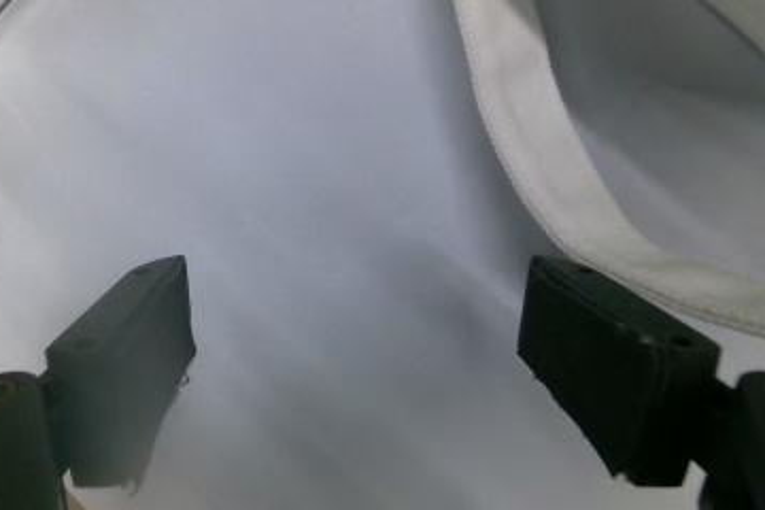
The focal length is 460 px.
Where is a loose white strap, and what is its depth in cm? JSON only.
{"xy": [547, 160], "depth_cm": 11.9}
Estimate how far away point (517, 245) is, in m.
0.14
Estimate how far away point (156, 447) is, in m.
0.16
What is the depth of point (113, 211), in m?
0.15
